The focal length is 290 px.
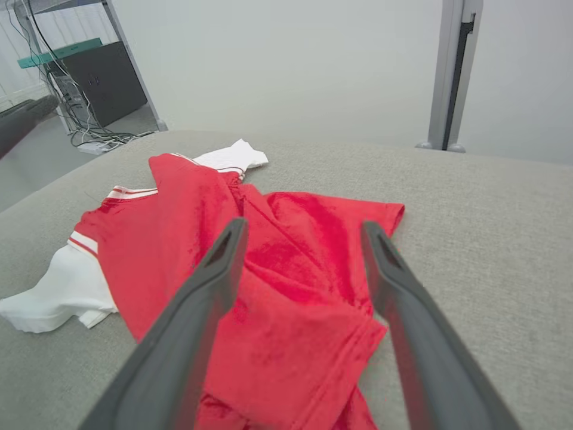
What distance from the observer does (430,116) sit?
2.094 feet

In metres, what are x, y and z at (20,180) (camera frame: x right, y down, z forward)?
(-1.559, -0.205, 1.769)

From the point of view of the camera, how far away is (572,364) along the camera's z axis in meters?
0.16

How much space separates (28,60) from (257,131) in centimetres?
153.8

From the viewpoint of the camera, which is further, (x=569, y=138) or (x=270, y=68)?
(x=270, y=68)

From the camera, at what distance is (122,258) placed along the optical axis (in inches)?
11.57

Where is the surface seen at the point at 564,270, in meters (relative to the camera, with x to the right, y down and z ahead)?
(0.219, 0.044, 0.210)

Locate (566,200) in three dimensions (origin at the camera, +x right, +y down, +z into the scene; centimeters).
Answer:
(28.7, -1.4, 27.3)

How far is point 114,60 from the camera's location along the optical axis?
2068mm

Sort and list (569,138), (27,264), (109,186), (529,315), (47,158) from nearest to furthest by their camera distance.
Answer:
1. (529,315)
2. (27,264)
3. (109,186)
4. (569,138)
5. (47,158)

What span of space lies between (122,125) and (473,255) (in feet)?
8.28

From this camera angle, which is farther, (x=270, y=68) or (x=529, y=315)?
(x=270, y=68)

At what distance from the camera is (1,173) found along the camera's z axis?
74.75 inches

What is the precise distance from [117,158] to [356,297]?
53.1 centimetres

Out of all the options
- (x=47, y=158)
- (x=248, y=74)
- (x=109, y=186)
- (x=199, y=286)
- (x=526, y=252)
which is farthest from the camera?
(x=47, y=158)

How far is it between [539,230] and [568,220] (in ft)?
0.12

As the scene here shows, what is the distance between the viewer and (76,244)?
1.023ft

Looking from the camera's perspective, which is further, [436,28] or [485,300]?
[436,28]

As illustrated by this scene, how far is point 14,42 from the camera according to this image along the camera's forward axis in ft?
7.46

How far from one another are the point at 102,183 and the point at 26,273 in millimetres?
185

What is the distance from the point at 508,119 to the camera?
1.832ft

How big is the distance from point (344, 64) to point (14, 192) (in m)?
1.91

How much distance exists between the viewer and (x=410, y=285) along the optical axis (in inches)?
2.97
